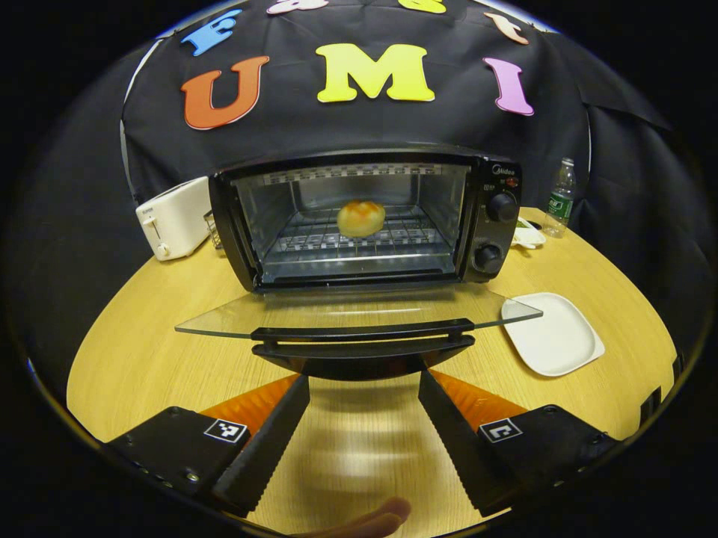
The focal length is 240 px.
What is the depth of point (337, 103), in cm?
48.2
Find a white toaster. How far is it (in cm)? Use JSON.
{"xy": [172, 217], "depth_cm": 33.8}
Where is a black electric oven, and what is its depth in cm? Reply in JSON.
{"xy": [491, 224], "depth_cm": 22.0}
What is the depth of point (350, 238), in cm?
31.4
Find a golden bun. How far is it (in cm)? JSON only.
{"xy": [362, 219], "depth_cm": 29.6}
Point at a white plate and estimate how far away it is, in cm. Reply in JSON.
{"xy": [554, 335], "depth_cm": 20.5}
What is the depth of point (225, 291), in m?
0.310
